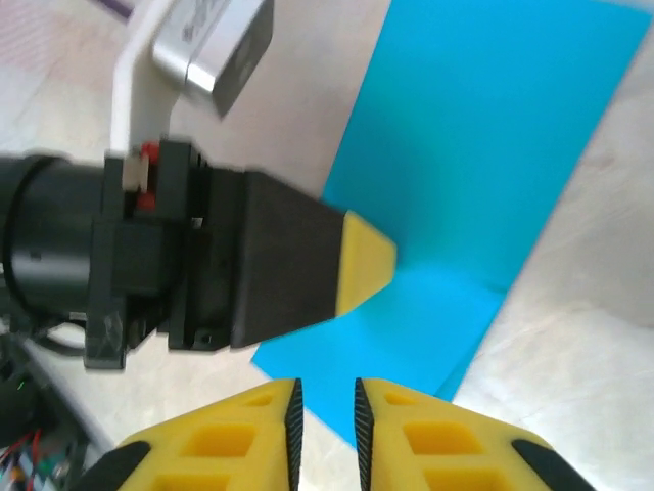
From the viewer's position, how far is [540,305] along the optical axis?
14.2 cm

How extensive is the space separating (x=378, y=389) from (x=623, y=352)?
9.7 cm

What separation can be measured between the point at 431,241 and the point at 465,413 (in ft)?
0.332

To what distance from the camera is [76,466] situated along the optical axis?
33.7 centimetres

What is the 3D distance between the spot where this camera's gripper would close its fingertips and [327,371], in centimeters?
10.5

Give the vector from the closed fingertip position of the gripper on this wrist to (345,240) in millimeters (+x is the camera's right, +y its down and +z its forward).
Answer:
(6, -37, 42)

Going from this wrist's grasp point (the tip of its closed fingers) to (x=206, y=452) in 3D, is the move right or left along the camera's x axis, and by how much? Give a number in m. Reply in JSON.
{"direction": "left", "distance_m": 0.021}

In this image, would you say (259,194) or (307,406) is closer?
(259,194)

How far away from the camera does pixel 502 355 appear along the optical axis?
5.86 inches

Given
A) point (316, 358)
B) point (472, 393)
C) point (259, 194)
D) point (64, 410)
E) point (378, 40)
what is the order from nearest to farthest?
point (259, 194)
point (472, 393)
point (378, 40)
point (316, 358)
point (64, 410)

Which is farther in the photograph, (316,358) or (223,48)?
(316,358)

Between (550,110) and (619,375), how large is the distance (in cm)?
9.1

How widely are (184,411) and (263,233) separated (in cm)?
18.8

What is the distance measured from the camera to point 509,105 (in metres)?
0.147

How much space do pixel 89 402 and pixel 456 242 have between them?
0.335 metres

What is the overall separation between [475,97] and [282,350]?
0.149m

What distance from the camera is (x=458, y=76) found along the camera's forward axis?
15.8 cm

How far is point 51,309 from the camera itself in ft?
0.434

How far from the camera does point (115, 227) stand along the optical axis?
0.344 ft

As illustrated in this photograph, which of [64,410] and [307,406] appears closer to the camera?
[307,406]

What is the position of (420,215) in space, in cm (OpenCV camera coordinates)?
(4.1, -1.3, 16.7)

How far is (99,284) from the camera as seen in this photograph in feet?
0.344

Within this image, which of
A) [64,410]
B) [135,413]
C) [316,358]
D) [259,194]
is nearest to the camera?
[259,194]

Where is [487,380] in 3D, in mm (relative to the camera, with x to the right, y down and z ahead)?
(63, 51, 152)

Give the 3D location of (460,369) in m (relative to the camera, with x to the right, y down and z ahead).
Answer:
(0.054, 0.048, 0.158)

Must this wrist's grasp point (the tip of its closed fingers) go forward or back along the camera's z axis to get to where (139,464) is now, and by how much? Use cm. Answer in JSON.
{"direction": "back", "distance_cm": 3.6}

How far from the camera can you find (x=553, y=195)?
0.139 m
